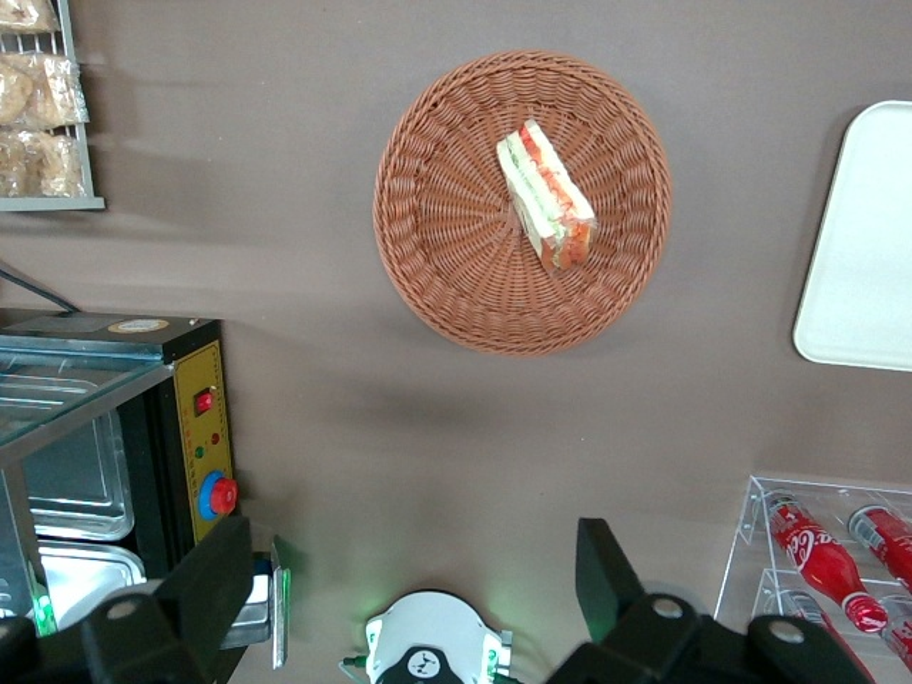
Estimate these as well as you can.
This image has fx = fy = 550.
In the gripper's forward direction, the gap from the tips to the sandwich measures 35 cm.
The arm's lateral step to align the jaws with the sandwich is 9 cm right.
